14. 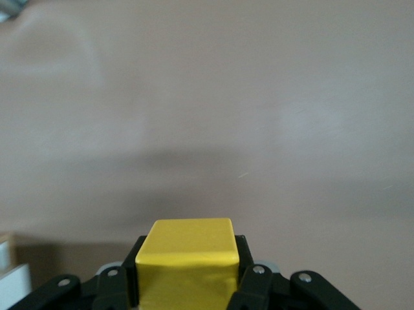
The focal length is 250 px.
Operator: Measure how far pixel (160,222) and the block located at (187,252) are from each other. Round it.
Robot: 0.04 m
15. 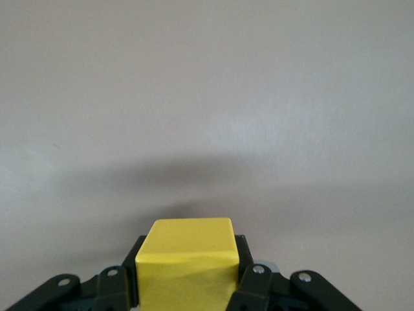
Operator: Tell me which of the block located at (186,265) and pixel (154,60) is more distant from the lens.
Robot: pixel (154,60)
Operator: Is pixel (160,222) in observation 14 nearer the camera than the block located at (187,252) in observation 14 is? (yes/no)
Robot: no
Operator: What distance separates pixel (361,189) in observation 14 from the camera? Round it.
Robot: 0.37 m
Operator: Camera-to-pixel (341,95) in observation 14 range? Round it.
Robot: 0.36 m
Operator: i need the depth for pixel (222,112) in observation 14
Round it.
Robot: 0.38 m
